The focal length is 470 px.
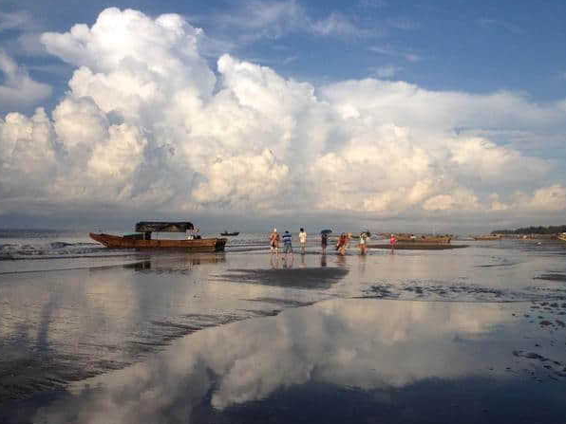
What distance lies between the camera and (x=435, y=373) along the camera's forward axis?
729cm

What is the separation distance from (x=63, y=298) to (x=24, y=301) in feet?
3.62

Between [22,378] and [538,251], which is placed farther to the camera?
[538,251]

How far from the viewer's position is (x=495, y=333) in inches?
396

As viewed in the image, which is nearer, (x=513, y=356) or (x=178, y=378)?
(x=178, y=378)

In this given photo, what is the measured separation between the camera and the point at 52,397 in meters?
6.18

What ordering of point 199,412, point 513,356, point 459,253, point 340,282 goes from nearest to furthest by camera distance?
point 199,412 < point 513,356 < point 340,282 < point 459,253

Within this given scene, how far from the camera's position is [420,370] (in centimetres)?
740

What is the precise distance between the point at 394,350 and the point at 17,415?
5990 millimetres

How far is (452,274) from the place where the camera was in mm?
23400

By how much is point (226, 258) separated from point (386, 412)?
3185cm

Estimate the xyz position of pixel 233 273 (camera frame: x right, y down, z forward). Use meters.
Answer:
(-2.54, 3.15, 23.92)

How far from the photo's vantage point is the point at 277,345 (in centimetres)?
895

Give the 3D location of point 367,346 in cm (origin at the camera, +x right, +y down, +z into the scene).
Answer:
(157, 252, 880)

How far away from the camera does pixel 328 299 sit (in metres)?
15.0

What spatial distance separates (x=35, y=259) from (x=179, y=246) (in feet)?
56.2

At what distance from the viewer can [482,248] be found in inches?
2407

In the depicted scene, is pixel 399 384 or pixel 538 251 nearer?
pixel 399 384

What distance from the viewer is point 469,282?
65.4 ft

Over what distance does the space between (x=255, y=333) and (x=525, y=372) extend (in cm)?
510

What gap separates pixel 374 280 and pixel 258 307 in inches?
333

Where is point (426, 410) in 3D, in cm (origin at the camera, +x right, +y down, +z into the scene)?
(177, 245, 581)

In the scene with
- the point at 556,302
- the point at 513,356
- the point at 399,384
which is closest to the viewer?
the point at 399,384
